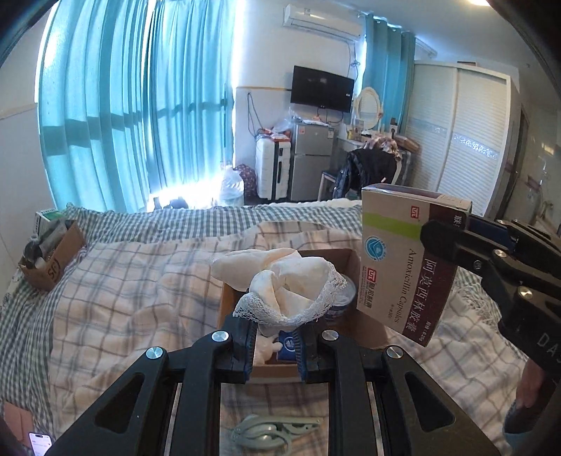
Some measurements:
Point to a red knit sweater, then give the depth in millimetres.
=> I don't see a red knit sweater.
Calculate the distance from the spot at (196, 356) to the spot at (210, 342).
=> 10 mm
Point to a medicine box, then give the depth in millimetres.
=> (403, 263), 122 mm
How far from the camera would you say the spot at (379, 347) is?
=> 224 mm
